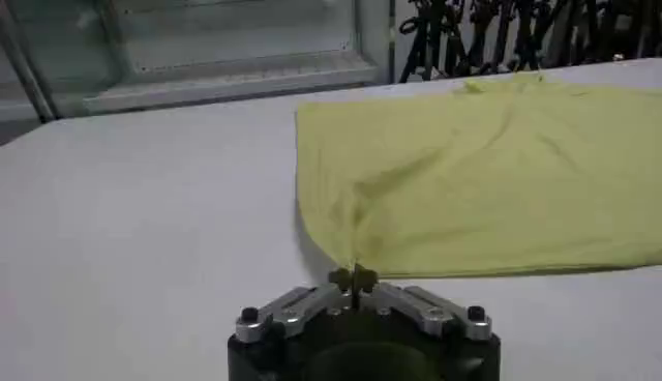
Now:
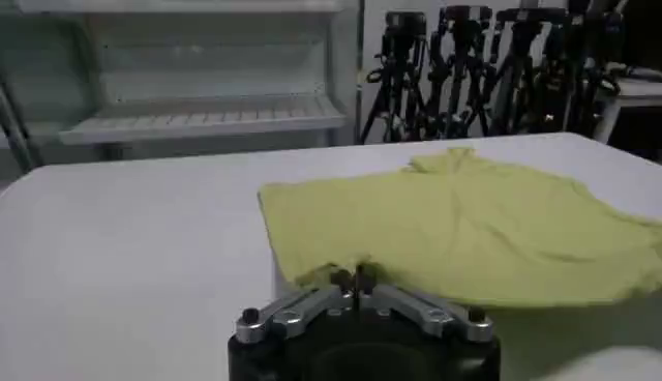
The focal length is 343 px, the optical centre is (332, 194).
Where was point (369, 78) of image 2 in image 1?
[402, 28]
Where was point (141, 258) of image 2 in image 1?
[147, 196]
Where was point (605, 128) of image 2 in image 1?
out of view
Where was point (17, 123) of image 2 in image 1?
[41, 91]
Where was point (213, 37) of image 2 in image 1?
out of view
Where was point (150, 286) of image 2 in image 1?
[154, 222]
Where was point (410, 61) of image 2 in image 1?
[448, 3]
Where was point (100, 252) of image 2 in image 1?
[104, 191]
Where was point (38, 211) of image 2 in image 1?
[47, 158]
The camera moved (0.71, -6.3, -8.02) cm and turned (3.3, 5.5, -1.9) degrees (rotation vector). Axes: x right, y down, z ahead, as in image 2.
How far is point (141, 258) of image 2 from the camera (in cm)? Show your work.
Same point in image 1: (147, 196)
Lens distortion: small
Without the rotation = (147, 196) rotated by (-3.3, -5.5, 1.9) degrees = (101, 209)
Parallax in y = 209 - 258 = -49 px
Pixels from centre = 209 - 194 = 15 px
Depth = (focal length * move down - pixels from centre * move ahead) / parallax = (343 * (-6.3) - 15 * (-8.02)) / (-49) = (-2160.9 - (-120.3)) / (-49) = -2040.6 / (-49) = 41.6 cm
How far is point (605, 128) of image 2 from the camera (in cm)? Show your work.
Same point in image 1: out of view, so can't triangulate
Depth by eye: about 148.7 cm
